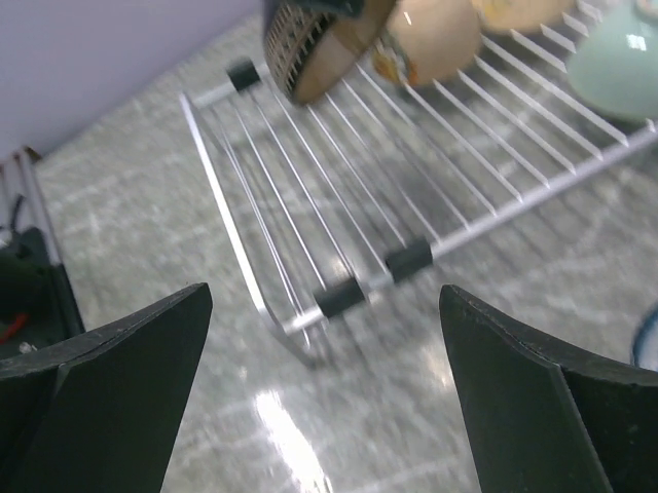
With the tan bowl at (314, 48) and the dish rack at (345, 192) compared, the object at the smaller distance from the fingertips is the tan bowl.
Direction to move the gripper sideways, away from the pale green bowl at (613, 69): left.
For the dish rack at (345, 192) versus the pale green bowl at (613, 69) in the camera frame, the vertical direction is down.
